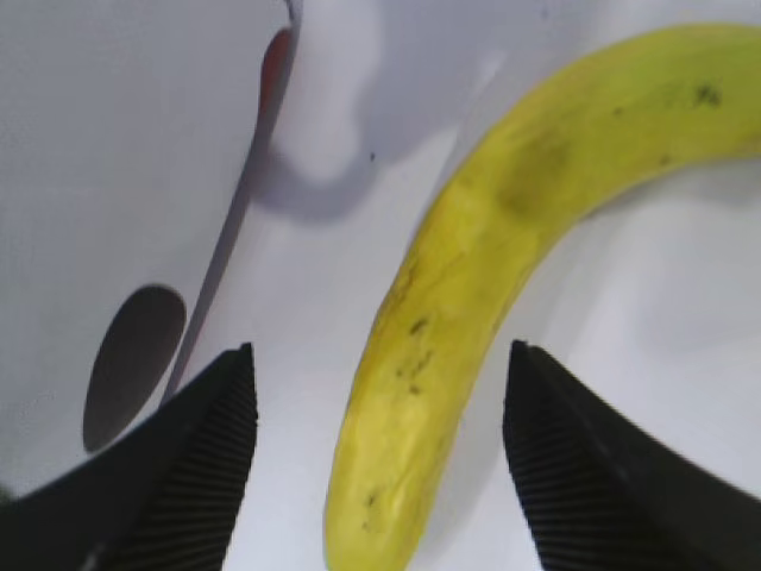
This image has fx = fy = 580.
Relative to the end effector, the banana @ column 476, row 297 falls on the right.
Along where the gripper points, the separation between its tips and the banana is 3 cm.
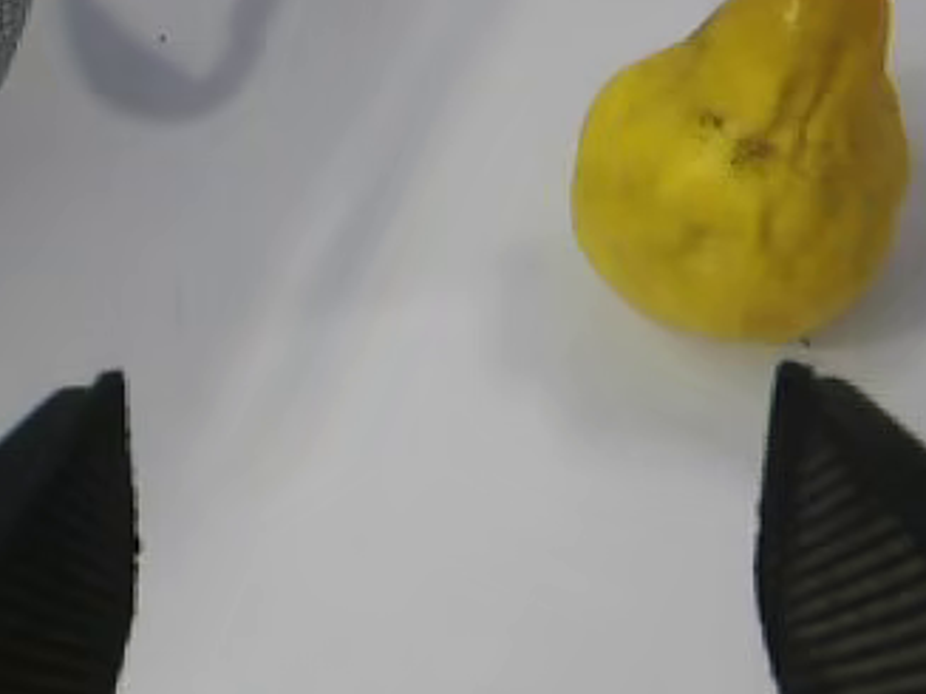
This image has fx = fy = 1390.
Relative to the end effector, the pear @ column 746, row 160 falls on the right.
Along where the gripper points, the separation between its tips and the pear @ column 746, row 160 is 15 cm.
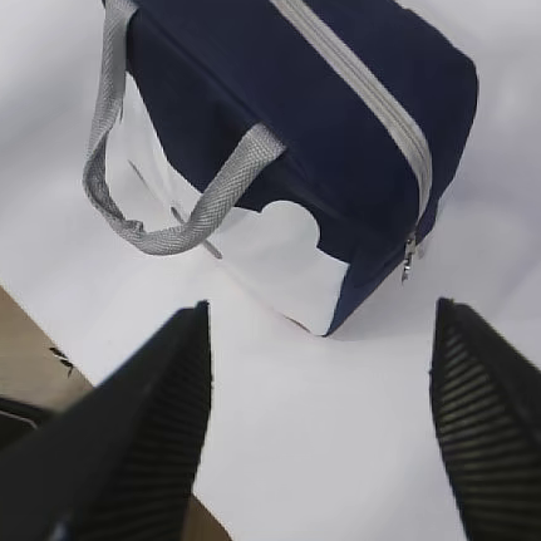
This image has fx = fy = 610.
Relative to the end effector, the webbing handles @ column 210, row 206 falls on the left.
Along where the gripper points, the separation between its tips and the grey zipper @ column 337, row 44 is 23 cm.
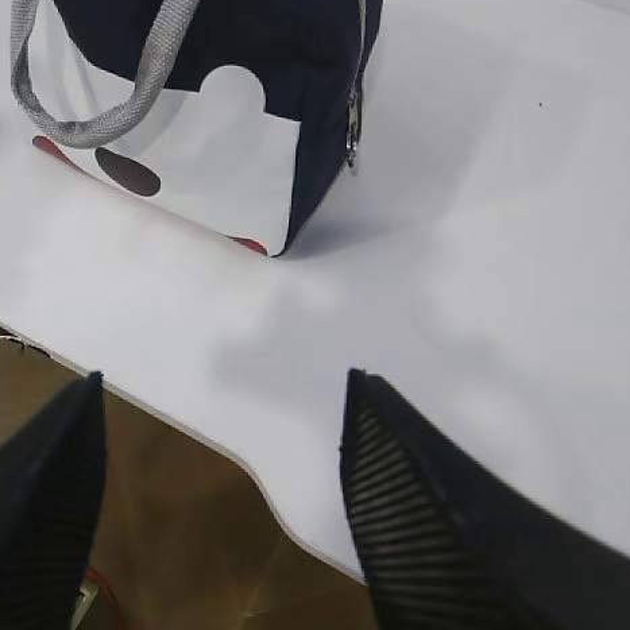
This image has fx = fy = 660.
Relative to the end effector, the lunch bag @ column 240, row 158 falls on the right.
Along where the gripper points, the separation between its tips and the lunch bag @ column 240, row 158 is 31 cm.
